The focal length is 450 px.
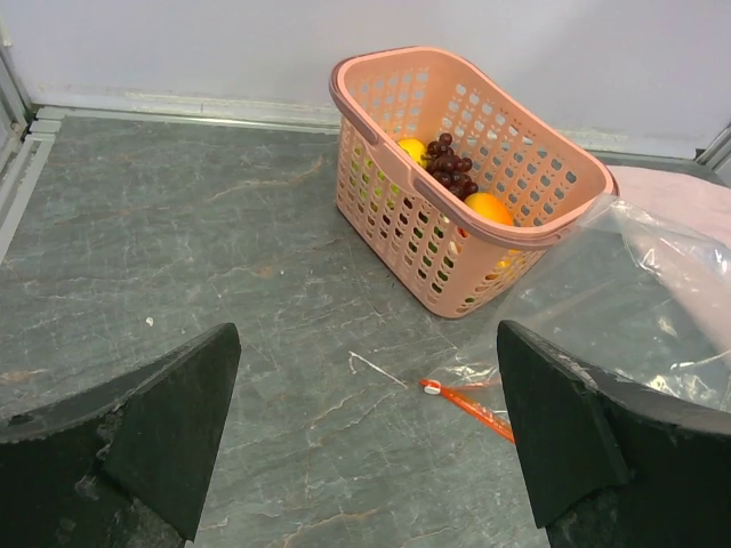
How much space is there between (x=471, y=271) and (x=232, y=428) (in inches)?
10.18

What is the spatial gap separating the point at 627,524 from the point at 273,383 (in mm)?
380

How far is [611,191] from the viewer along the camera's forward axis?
16.59 inches

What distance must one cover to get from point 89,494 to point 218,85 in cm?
67.9

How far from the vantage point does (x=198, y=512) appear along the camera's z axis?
113mm

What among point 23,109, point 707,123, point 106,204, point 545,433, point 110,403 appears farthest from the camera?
point 707,123

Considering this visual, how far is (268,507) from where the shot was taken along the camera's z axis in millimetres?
360

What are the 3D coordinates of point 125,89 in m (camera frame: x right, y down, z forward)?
(-0.354, -0.263, 0.631)

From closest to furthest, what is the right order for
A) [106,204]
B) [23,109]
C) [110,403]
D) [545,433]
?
[110,403]
[545,433]
[106,204]
[23,109]

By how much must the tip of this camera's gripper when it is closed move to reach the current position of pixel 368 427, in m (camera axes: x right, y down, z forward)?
(-0.002, 0.125, 0.267)

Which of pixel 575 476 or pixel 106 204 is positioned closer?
pixel 575 476

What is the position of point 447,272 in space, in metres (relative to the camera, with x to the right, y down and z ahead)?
(0.073, -0.001, 0.439)

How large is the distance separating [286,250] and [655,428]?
48.4 centimetres

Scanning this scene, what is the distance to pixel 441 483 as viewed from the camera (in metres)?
0.398

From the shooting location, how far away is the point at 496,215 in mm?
530

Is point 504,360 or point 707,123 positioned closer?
point 504,360

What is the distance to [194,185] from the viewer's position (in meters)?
0.563

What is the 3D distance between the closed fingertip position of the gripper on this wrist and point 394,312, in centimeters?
35.4

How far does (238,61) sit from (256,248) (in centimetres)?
29.5

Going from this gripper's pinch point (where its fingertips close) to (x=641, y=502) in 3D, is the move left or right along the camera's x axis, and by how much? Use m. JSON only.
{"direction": "right", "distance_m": 0.045}

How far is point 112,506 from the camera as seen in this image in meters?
0.076

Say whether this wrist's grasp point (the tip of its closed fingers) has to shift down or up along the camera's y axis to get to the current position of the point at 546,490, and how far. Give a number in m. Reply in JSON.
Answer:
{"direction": "down", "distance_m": 0.033}

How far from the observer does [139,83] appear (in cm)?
62.9

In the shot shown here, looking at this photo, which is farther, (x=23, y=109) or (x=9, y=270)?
(x=23, y=109)

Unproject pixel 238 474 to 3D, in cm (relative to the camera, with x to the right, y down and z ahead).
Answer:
(-11.2, 16.8, 37.0)

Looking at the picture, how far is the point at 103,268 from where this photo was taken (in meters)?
0.463

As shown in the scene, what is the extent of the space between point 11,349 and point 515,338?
45.4 centimetres
